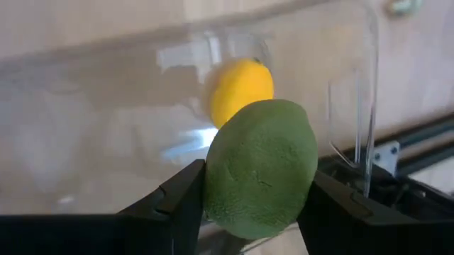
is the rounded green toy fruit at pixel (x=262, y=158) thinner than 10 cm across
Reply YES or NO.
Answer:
YES.
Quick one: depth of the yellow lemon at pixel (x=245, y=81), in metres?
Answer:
Around 0.183 m.
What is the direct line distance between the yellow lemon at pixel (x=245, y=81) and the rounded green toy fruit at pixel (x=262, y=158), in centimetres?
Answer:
Around 11.6 cm.
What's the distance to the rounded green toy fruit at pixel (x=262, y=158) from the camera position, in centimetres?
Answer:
Around 7.8 cm.
